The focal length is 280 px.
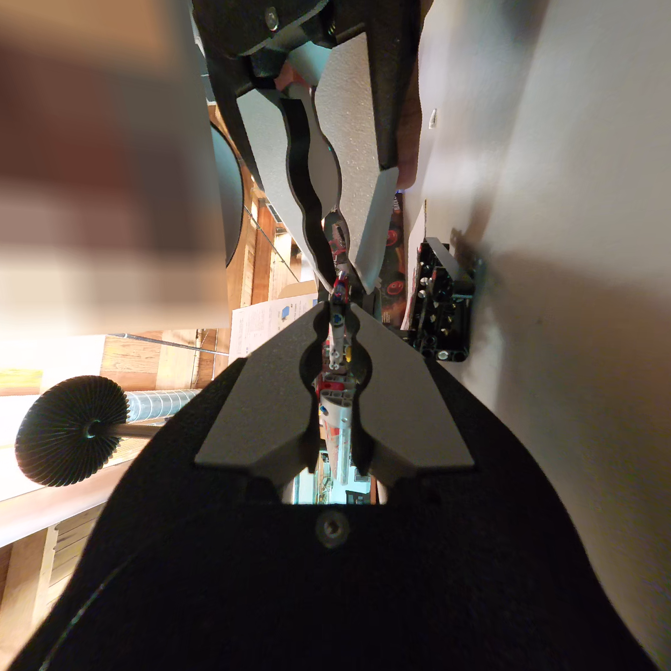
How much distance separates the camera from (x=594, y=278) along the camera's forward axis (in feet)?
0.217

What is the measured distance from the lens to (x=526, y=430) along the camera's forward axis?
0.095m

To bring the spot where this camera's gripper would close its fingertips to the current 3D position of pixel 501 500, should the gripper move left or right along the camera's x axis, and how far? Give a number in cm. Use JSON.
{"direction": "right", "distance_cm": 3.4}

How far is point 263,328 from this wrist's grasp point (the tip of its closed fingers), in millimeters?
598

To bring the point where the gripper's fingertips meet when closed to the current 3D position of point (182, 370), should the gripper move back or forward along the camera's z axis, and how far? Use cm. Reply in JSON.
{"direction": "forward", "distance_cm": 335.9}

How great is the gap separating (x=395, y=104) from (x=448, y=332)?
0.320 feet

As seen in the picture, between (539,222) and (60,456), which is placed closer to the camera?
(539,222)

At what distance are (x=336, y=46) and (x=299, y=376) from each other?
0.123 m

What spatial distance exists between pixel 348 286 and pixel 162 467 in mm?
113

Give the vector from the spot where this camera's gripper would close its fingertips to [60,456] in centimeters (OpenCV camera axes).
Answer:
(-96.6, 43.9, 83.5)

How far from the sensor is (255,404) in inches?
3.12

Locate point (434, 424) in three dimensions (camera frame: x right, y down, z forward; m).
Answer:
(0.026, 0.023, 0.074)

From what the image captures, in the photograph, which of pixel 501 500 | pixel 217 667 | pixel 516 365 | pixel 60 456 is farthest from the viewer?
pixel 60 456

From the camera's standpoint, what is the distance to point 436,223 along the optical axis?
0.777 ft

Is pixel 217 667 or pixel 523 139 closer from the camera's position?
pixel 217 667

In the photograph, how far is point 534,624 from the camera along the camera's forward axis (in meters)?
0.040

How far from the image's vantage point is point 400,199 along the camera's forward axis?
0.491m

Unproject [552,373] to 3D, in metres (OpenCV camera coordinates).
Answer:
(0.063, 0.011, 0.082)

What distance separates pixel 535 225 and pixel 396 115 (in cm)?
6.2

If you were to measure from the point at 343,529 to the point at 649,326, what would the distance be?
68 millimetres

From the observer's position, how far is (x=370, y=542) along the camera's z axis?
0.158 feet

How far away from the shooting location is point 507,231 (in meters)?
0.110

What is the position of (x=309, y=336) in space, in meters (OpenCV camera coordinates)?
(-0.010, 0.000, 0.108)

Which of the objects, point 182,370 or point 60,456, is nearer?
point 60,456

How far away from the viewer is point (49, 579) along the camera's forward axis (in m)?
2.102

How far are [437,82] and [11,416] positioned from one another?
2.281 meters

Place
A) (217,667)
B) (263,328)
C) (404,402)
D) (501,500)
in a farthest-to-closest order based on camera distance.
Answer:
(263,328)
(404,402)
(501,500)
(217,667)
